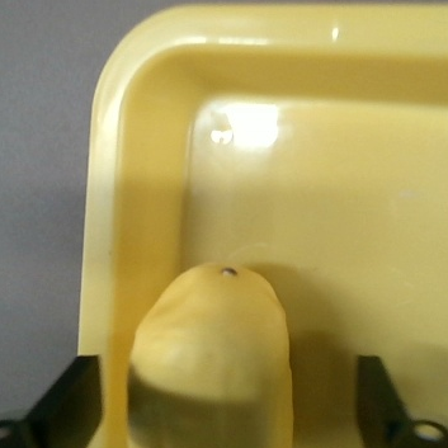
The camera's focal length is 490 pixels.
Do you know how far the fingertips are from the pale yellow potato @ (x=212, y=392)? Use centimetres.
1.1 centimetres
